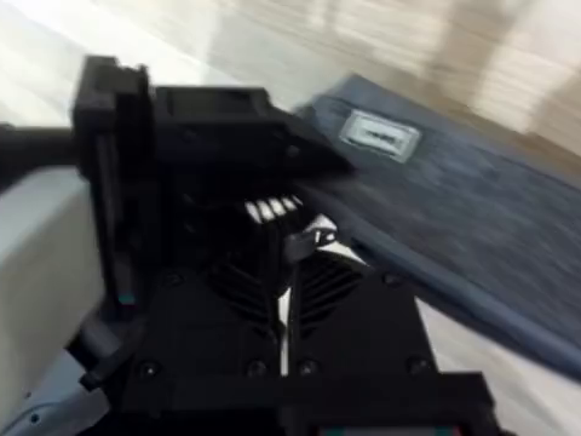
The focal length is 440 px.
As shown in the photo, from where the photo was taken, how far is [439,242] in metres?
0.20

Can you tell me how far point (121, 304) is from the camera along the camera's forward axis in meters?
0.19

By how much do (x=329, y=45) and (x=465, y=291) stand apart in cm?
18.6

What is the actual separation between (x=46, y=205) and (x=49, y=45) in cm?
42.3

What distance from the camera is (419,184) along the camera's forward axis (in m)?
0.22

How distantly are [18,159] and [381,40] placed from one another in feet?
0.70

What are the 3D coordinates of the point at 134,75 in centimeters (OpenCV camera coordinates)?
(-6.1, -5.5, 17.0)

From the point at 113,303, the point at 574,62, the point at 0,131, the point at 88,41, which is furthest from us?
the point at 88,41

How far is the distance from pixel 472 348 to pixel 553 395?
5.4 cm

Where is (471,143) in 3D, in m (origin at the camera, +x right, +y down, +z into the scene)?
(0.092, -0.038, 0.228)

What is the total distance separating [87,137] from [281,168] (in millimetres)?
77

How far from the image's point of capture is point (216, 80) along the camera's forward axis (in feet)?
1.18

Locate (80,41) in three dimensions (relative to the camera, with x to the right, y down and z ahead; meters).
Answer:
(-0.212, -0.178, 0.438)

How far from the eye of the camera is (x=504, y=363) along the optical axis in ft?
1.01

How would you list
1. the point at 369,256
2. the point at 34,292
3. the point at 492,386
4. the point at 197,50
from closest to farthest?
1. the point at 34,292
2. the point at 369,256
3. the point at 492,386
4. the point at 197,50

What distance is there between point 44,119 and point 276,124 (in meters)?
0.47

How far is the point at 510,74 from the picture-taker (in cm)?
24.4

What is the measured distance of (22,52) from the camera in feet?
1.65

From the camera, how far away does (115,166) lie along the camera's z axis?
15.5cm

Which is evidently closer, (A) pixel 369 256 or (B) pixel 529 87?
(A) pixel 369 256

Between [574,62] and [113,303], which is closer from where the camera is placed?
[113,303]

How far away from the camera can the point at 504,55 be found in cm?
24.2

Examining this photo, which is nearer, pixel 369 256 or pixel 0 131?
pixel 0 131
